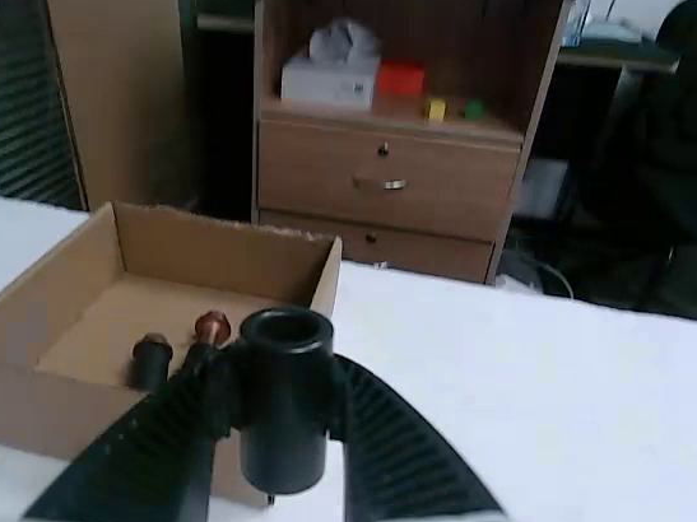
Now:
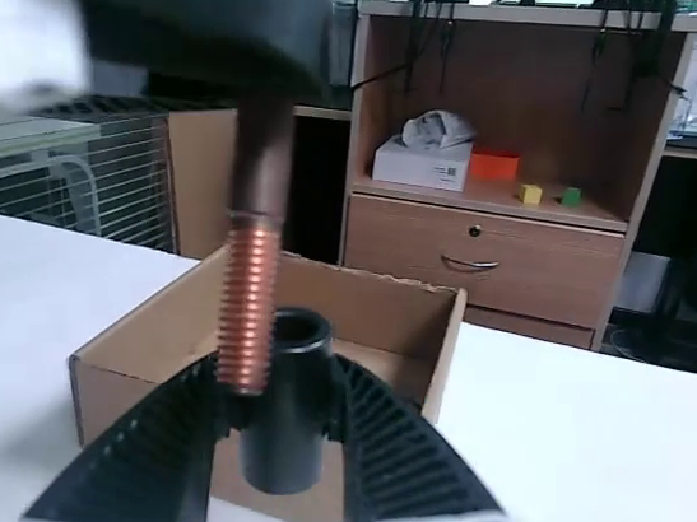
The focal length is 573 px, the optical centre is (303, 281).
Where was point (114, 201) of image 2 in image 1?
[7, 138]
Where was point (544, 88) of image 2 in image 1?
out of view
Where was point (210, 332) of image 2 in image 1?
[98, 296]
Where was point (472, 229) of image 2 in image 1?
[380, 149]
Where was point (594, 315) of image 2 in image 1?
[494, 229]
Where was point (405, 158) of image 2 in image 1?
[313, 75]
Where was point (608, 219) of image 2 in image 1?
[506, 133]
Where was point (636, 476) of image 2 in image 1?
[491, 401]
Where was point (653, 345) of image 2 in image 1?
[554, 246]
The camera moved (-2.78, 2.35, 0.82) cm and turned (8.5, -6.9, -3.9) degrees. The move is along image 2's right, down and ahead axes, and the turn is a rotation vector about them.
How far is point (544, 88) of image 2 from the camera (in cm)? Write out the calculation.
In image 1: out of view, so can't triangulate
Depth ≈ 118.5 cm
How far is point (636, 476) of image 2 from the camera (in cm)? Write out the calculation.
In image 1: (491, 401)
Lens distortion: small
Without the rotation = (491, 401) rotated by (-8.5, 6.9, 3.9) degrees = (569, 518)
Disparity in x = 569 - 636 = -67 px
Pixels from centre = 569 - 303 = 266 px
Depth = (focal length · move right - pixels from centre · move ahead) / disparity = (573 · (-2.78) - 266 · 0.82) / (-67) = (-1592.94 - 218.12) / (-67) = -1811.06 / (-67) = 27.0 cm
